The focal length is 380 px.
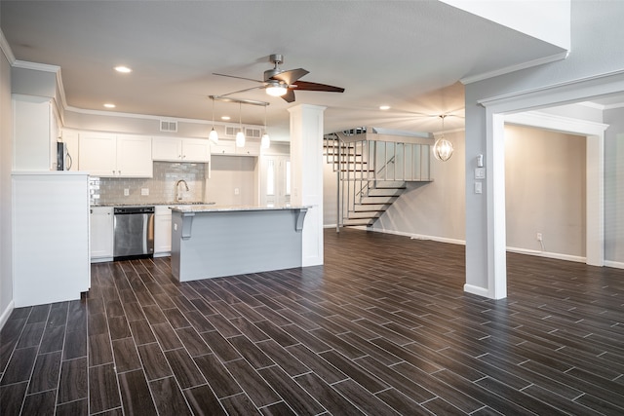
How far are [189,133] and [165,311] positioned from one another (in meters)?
4.18

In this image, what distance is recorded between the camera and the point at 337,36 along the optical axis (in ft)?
10.5

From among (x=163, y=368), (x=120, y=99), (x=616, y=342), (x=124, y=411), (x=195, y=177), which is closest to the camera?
(x=124, y=411)

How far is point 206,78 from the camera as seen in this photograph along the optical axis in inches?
173

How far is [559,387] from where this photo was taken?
2291 millimetres

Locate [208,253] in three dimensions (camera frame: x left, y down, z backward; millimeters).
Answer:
(1399, 617, -5094)

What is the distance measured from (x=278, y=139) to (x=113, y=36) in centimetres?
582

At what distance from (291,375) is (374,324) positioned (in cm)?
115

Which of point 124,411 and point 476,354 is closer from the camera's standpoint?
point 124,411

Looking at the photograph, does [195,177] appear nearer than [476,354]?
No

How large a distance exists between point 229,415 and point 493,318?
262cm

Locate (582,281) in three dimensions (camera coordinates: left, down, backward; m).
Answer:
(-3.53, 0.96, -4.94)

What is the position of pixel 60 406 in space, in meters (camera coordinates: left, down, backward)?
(1.37, 1.09, -2.06)

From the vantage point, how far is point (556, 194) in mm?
6500

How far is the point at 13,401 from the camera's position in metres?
2.10

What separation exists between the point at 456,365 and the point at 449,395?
407 millimetres

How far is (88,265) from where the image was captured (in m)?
4.16

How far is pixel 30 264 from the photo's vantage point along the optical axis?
3852 millimetres

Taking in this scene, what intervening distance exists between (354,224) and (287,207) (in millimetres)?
5087

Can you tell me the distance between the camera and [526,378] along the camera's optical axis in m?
2.39

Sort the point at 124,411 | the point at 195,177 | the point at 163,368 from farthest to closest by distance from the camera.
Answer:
1. the point at 195,177
2. the point at 163,368
3. the point at 124,411

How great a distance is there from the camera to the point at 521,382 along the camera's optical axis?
2346 millimetres

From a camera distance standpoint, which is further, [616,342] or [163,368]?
[616,342]
